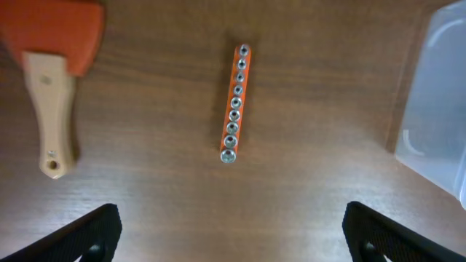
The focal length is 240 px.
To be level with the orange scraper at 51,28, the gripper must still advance 17 centimetres.
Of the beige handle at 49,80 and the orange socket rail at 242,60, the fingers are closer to the orange socket rail.
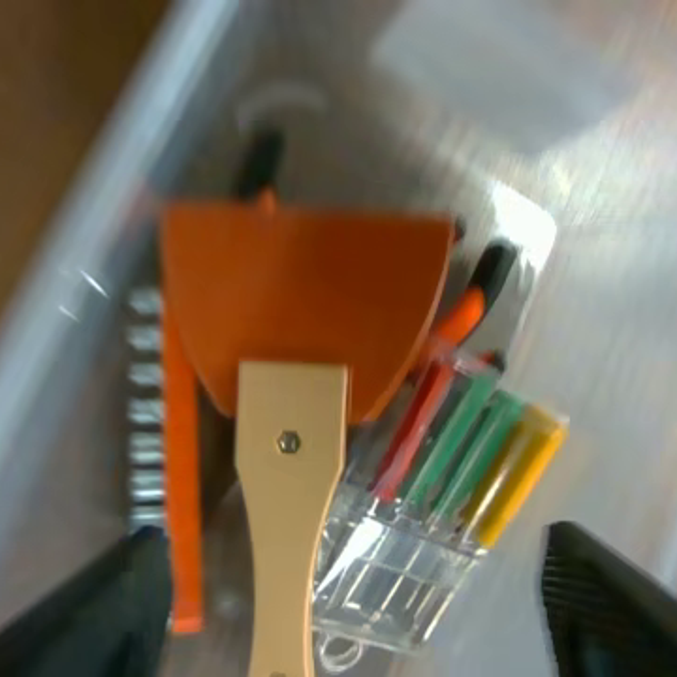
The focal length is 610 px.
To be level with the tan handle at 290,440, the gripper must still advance 9 centimetres.
